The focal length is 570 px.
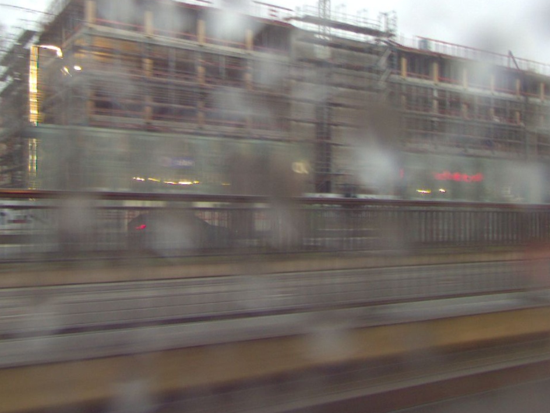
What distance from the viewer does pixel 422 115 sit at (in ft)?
235

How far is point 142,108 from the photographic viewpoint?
164ft

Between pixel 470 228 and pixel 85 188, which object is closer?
pixel 470 228

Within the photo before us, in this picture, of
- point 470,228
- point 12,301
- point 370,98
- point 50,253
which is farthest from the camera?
point 370,98

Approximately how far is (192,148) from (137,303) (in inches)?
186

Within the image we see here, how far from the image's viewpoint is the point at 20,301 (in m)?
8.53

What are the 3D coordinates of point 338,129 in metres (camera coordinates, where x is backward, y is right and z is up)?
(-63.79, 6.56, 8.06)

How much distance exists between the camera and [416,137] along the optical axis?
71.6 m

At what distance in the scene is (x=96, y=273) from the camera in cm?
941

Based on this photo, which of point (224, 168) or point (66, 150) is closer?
point (66, 150)

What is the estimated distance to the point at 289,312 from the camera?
1185cm

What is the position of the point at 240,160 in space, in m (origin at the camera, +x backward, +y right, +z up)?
(-14.42, -0.89, 1.12)

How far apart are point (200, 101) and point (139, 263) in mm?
44715

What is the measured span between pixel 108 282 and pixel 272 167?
5.02 metres

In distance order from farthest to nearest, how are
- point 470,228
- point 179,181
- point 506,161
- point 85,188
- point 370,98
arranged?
point 370,98
point 506,161
point 179,181
point 85,188
point 470,228

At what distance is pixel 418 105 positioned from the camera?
71.2m

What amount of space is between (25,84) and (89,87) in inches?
693

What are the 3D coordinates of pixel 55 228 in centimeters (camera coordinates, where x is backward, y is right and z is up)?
(-1055, -423, -41)

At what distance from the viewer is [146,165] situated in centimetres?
1270

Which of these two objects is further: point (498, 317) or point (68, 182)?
point (68, 182)

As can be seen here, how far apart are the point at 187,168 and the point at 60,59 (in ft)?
13.0

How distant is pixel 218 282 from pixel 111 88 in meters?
45.0

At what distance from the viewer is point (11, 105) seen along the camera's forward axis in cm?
6471
